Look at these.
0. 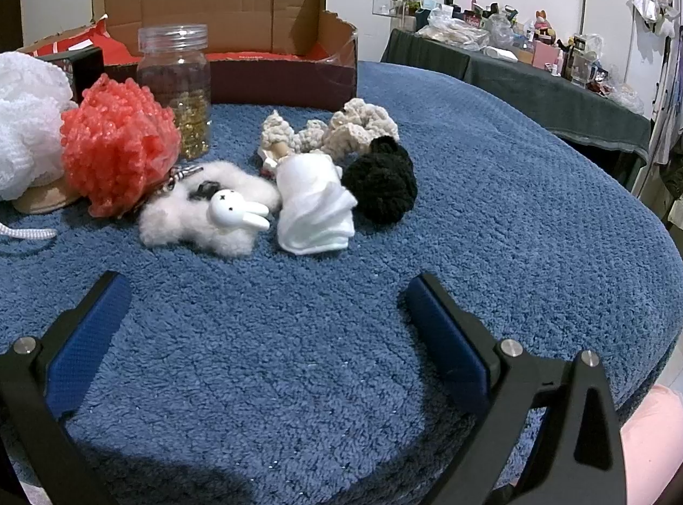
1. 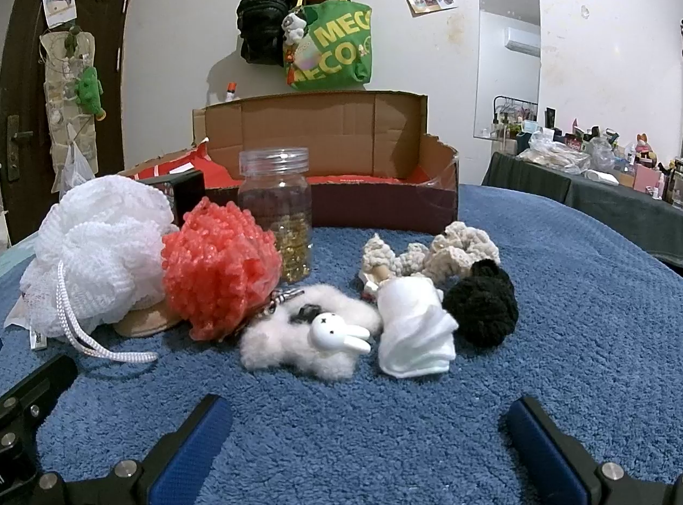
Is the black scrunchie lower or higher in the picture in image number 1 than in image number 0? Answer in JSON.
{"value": "lower"}

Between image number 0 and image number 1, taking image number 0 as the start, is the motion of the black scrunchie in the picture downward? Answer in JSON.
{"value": "yes"}

